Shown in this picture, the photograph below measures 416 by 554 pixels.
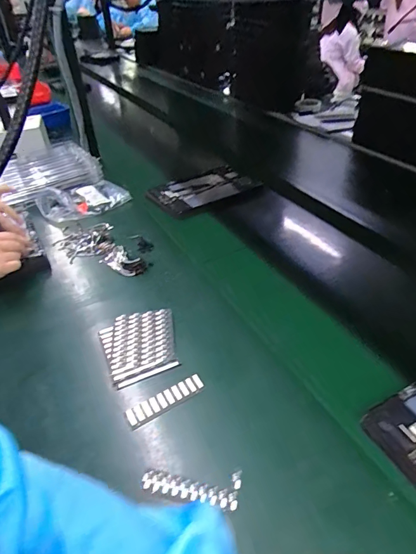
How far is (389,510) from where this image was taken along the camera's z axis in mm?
363

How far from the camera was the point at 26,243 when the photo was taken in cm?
67.9

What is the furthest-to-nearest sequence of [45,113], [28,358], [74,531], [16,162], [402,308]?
[45,113] > [16,162] > [402,308] > [28,358] > [74,531]

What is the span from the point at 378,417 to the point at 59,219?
2.366 ft

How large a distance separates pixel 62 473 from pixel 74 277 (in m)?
0.395

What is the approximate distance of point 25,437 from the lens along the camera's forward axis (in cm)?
44.8

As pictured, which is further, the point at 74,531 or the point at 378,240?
the point at 378,240

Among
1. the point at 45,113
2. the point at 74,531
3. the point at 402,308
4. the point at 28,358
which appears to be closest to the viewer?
the point at 74,531

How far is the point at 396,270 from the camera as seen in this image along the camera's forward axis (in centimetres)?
77.4

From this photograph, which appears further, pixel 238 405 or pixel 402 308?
pixel 402 308

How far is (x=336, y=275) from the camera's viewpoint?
2.675 ft

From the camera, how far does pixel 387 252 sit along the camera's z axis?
0.777 m

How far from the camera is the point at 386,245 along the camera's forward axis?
0.775m

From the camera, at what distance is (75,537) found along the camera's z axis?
29.2 centimetres

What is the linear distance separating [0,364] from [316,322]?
0.457 metres

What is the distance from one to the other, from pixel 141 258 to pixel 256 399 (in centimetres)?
34.9

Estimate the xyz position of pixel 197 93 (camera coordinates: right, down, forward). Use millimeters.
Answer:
(-54, -942, 1962)

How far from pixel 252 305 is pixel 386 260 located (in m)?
0.363

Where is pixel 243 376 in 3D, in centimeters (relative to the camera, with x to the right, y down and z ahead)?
(4.5, 12.8, 48.9)

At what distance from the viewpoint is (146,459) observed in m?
0.419

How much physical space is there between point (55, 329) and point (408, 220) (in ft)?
2.713

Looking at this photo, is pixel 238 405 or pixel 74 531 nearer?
pixel 74 531

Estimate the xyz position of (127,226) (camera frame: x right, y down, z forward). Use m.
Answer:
(-0.168, -0.106, 0.802)
